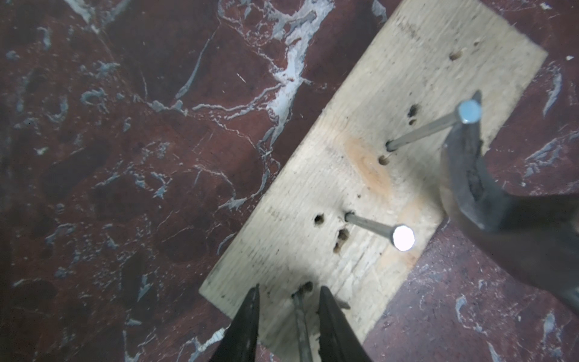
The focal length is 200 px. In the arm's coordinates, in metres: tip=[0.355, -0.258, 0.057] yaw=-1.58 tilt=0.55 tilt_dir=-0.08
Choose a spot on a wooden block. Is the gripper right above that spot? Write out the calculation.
Wooden block: at (332, 179)
Going straight down, the gripper lands at: (288, 291)
Offset right in the image ≈ 0.023 m
Offset up in the image ≈ 0.051 m
Image right, in the arm's axes = (cos(yaw), sin(yaw)) = (cos(-1.58), sin(-1.58)) = (-0.009, -1.000)
Image up, in the arm's axes = (-sin(yaw), cos(yaw)) = (1.000, -0.009)
Move = offset right × image right + offset up × image up = 0.023 × (-0.009, -1.000) + 0.051 × (1.000, -0.009) = (0.051, -0.023) m
Target = tip + move = (0.355, -0.258) + (0.051, -0.023) = (0.406, -0.281) m
Length of the move = √(0.051² + (-0.023)²) = 0.056 m
Lined up (within 0.02 m)? 0.056 ≥ 0.02, so no
